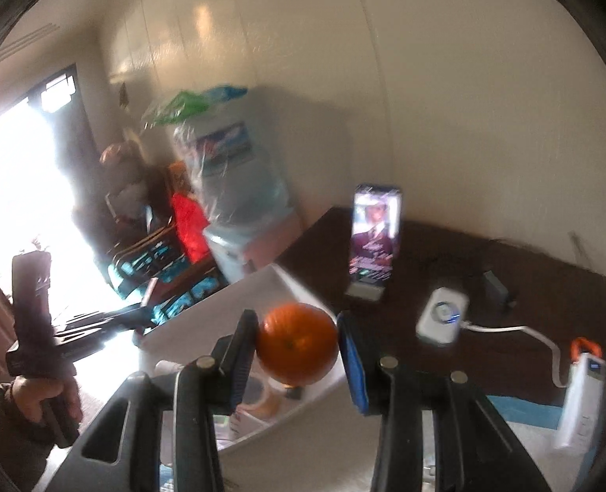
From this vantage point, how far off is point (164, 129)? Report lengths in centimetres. 117.3 centimetres.
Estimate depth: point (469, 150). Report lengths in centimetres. 39.4 centimetres.
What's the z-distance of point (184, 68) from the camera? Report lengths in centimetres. 75.7 centimetres.
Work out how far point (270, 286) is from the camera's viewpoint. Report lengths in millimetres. 449 millimetres.
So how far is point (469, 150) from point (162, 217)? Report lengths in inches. 63.7 inches.
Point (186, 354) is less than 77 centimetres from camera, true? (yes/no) Yes.
